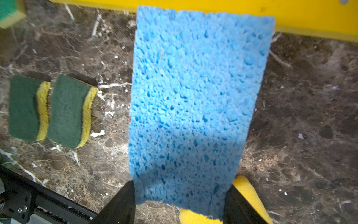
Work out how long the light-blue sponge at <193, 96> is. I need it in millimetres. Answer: Estimated 114 mm.
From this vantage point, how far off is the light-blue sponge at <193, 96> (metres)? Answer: About 0.075 m from the camera.
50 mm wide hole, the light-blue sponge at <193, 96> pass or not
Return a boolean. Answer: False
